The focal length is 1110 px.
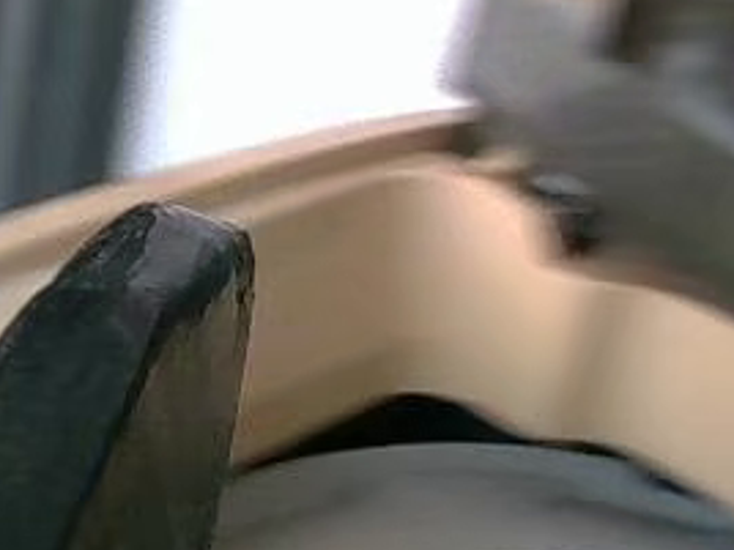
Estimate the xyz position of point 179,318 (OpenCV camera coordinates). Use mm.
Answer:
(-13, 3, 78)

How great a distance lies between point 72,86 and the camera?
0.772 meters

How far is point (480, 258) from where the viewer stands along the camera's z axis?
0.408m

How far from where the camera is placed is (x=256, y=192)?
1.220ft

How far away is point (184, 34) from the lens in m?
0.761

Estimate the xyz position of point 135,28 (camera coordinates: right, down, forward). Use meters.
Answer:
(-0.160, -0.172, 0.777)

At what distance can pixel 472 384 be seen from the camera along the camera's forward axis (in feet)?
1.405

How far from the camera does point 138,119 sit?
0.804 metres

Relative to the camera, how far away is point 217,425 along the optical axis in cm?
9.4

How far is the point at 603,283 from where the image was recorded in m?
0.378

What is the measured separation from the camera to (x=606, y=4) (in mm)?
388

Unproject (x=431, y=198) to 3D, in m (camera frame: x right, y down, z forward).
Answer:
(0.024, -0.029, 0.406)
